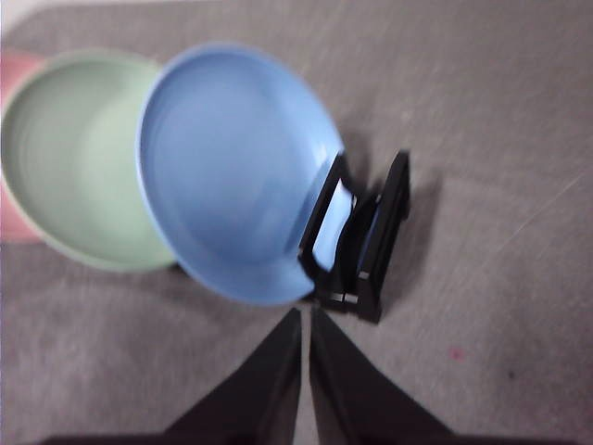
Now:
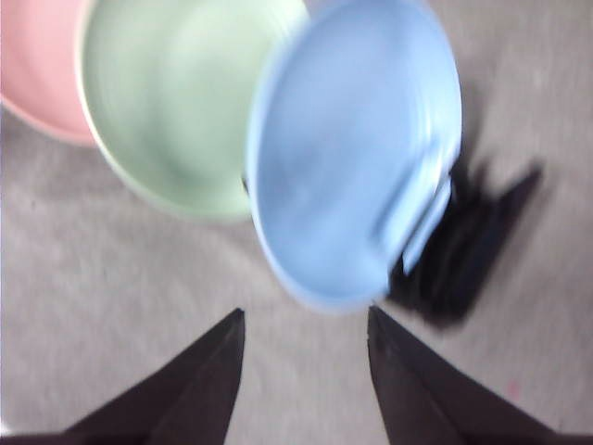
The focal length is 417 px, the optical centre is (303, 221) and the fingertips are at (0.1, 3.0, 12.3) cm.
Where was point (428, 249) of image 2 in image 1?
[341, 247]
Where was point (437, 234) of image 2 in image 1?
[346, 234]
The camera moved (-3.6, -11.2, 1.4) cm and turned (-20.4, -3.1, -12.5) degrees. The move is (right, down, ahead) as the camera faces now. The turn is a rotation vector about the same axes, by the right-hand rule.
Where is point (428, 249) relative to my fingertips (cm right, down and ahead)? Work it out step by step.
In image 1: (341, 247)
Lens distortion: small
With the camera's turn undone = (341, 247) rotated by (20.4, 3.1, 12.5) degrees = (376, 107)
Parallax in y = 107 - 249 = -142 px
Pixels from centre = 107 - 221 = -114 px
Depth = (focal length · move down - pixels from centre · move ahead) / parallax = (417 · (-11.2) - (-114) · 1.4) / (-142) = (-4670.4 - (-159.6)) / (-142) = -4510.8 / (-142) = 31.8 cm
Right of the camera = (x - centre x) · depth / focal length = (428 - 303) · 31.8 / 417 = 9.5 cm
Down from the camera = (y - centre y) · depth / focal length = (249 - 221) · 31.8 / 417 = 2.1 cm
Offset = (right, down, depth) - fingertips = (9.5, 2.1, 31.8) - (0.1, 3.0, 12.3) = (9.4, -0.9, 19.5) cm
Between the fingers? no
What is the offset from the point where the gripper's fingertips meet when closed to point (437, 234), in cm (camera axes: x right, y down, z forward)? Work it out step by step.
In image 1: (346, 234)
Lens distortion: small
With the camera's turn undone = (346, 234) rotated by (20.4, 3.1, 12.5) degrees = (385, 94)
Parallax in y = 94 - 234 = -140 px
Pixels from centre = 94 - 221 = -127 px
Depth = (focal length · move down - pixels from centre · move ahead) / parallax = (417 · (-11.2) - (-127) · 1.4) / (-140) = (-4670.4 - (-177.8)) / (-140) = -4492.6 / (-140) = 32.1 cm
Right of the camera = (x - centre x) · depth / focal length = (437 - 303) · 32.1 / 417 = 10.3 cm
Down from the camera = (y - centre y) · depth / focal length = (234 - 221) · 32.1 / 417 = 1.0 cm
Offset = (right, down, depth) - fingertips = (10.3, 1.0, 32.1) - (0.1, 3.0, 12.3) = (10.2, -2.0, 19.8) cm
Between the fingers? no
